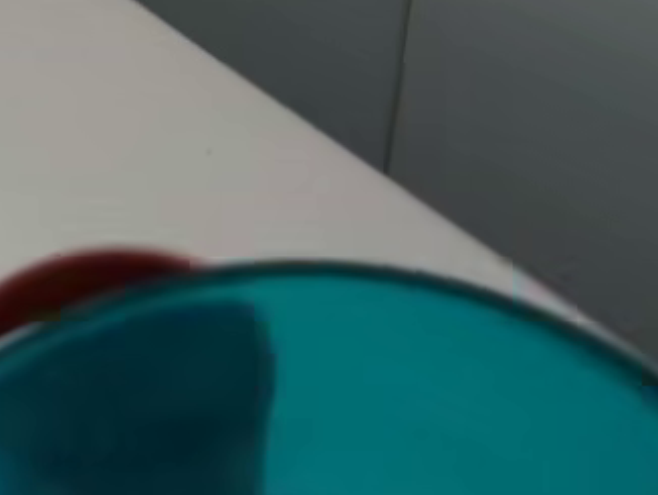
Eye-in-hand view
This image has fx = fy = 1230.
The depth at the spot at pixel <75, 207> is 17.9 inches.
The range from the camera to the spot at pixel <434, 75> is 24.8 inches.
The distance from the camera to the spot at pixel <334, 23> exceeds that to the spot at pixel <118, 211> by 8.5 inches.
The depth at the spot at pixel <592, 178> is 22.8 inches.
The spot at pixel <463, 59> is at a depth of 24.1 inches.
From the lens, the spot at pixel <628, 120> is about 21.7 inches away.
